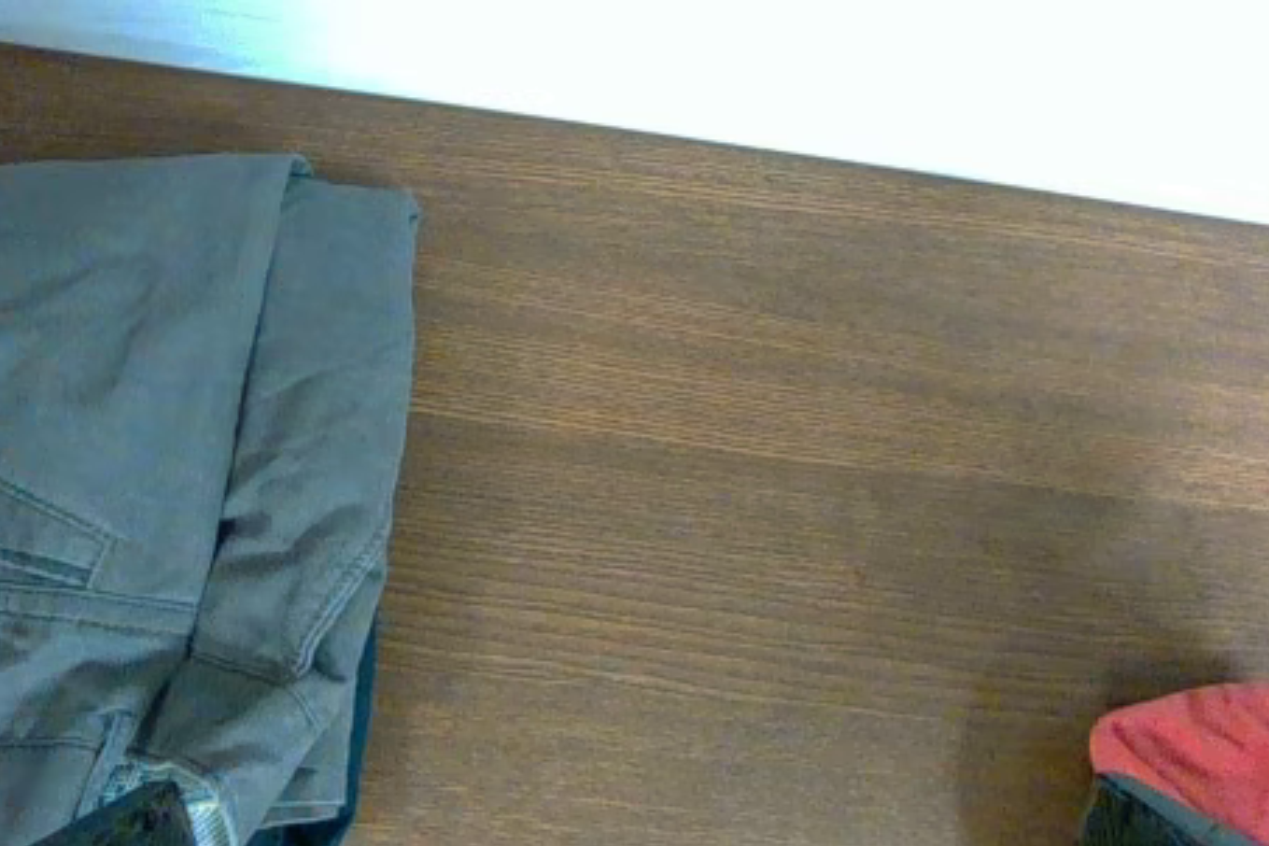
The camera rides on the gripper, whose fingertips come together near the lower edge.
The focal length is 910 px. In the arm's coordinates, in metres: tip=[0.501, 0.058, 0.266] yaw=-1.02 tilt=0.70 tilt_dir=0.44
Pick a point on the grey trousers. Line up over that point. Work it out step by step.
Grey trousers: pixel (77, 373)
Where the gripper would land: (574, 751)
Offset right in the picture ~ -0.170 m
Offset up in the picture ~ 0.120 m
Picture right, in the arm's axes = (cos(yaw), sin(yaw)) = (cos(-1.02), sin(-1.02)) = (0.523, -0.852)
Picture up, in the arm's axes = (-sin(yaw), cos(yaw)) = (0.852, 0.523)
Move = offset right * picture right + offset up * picture up = -0.170 * (0.523, -0.852) + 0.120 * (0.852, 0.523) = (0.013, 0.208) m
New position = tip + move = (0.501, 0.058) + (0.013, 0.208) = (0.514, 0.266) m
Length of the move = sqrt(0.013**2 + 0.208**2) = 0.208 m
Lined up before moving (within 0.02 m)? 0.208 >= 0.02, so no
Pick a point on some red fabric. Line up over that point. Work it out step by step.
Red fabric: pixel (1267, 754)
Where the gripper would land: (574, 751)
Offset right in the picture ~ 0.259 m
Offset up in the picture ~ 0.001 m
Picture right, in the arm's axes = (cos(yaw), sin(yaw)) = (cos(-1.02), sin(-1.02)) = (0.523, -0.852)
Picture up, in the arm's axes = (-sin(yaw), cos(yaw)) = (0.852, 0.523)
Move = offset right * picture right + offset up * picture up = 0.259 * (0.523, -0.852) + 0.001 * (0.852, 0.523) = (0.136, -0.220) m
New position = tip + move = (0.501, 0.058) + (0.136, -0.220) = (0.637, -0.162) m
Length of the move = sqrt(0.136**2 + (-0.220)**2) = 0.259 m
Lined up before moving (within 0.02 m)? 0.259 >= 0.02, so no
